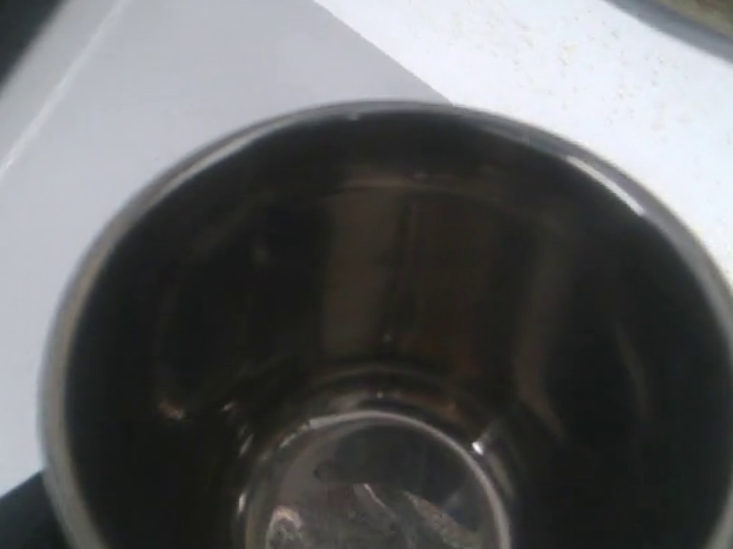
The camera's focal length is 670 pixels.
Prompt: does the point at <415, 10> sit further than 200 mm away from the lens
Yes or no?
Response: yes

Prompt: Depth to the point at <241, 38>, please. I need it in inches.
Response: Around 15.3 in.

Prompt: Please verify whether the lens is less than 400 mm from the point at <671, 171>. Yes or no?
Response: yes

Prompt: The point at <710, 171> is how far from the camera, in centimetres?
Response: Looks like 29.5 cm.

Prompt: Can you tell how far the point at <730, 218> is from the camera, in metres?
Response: Close to 0.308 m.

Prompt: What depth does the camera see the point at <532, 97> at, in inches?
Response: The depth is 13.1 in.

